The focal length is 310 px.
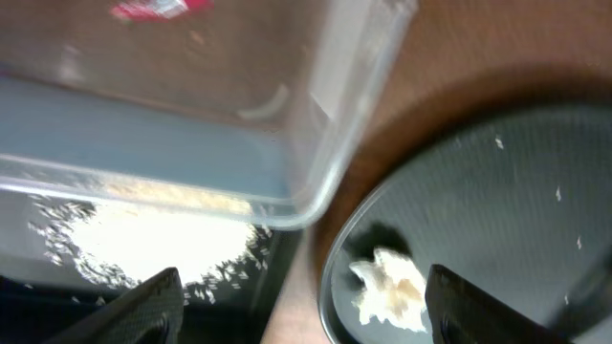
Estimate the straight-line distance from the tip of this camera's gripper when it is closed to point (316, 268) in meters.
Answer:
0.22

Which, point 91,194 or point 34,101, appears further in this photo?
point 34,101

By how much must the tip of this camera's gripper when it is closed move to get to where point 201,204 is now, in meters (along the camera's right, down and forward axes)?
(-0.050, -0.019, 0.053)

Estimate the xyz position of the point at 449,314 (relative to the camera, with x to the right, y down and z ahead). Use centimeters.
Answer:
(3.7, 3.7, 8.1)

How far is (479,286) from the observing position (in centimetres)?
33.6

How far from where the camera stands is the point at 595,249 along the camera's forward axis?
0.33 metres

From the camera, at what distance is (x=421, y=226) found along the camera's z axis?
28.7 centimetres

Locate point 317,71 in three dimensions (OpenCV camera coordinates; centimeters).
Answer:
(0.7, -6.6, 20.2)

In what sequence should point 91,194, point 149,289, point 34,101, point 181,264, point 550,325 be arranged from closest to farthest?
point 149,289 → point 91,194 → point 34,101 → point 181,264 → point 550,325

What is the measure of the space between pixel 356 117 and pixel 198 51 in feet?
0.42

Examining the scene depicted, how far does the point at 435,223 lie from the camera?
0.940ft

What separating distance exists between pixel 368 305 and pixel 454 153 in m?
0.17

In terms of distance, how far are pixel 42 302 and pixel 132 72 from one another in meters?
0.24

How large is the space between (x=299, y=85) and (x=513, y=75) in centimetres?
16.1

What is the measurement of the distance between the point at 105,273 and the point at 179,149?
0.18m

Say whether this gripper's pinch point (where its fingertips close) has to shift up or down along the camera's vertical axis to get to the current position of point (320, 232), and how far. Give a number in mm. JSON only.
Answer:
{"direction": "down", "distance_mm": 21}

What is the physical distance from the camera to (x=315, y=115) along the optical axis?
0.563 ft

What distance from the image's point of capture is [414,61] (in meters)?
0.22

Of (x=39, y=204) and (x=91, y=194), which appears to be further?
(x=39, y=204)

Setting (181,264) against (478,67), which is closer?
(478,67)

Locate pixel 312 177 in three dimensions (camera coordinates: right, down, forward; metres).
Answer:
(0.002, 0.002, 0.150)

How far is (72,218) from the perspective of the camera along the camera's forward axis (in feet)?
0.81

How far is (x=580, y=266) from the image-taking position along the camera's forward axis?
337 mm

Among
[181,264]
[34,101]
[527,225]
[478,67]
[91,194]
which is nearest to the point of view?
[91,194]

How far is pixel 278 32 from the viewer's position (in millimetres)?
200

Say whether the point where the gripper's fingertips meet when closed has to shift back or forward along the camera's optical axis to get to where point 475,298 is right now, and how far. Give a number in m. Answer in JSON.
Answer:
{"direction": "back", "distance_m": 0.025}

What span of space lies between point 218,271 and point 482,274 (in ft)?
0.90
